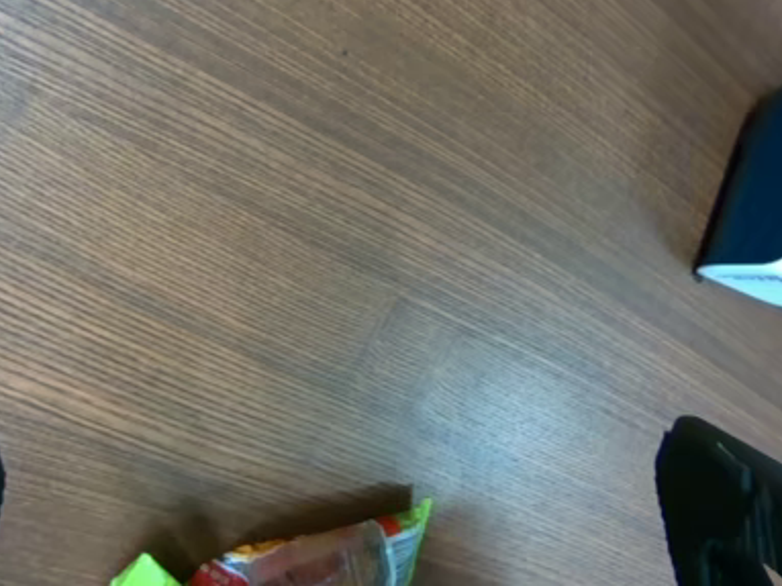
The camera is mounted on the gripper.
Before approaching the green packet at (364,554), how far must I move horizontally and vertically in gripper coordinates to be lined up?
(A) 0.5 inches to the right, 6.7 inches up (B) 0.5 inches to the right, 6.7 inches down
B
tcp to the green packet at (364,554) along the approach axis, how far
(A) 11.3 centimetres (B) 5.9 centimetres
A
